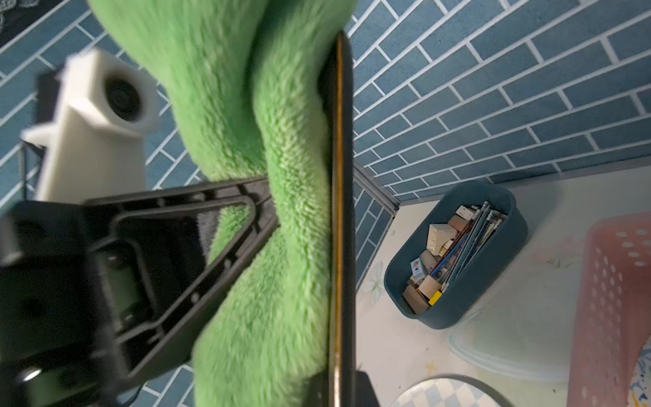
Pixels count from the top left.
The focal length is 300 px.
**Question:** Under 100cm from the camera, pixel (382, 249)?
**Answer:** Yes.

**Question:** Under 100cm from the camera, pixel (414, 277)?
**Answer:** Yes.

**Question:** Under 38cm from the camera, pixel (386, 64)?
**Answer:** No.

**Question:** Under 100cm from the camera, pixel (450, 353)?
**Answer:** Yes.

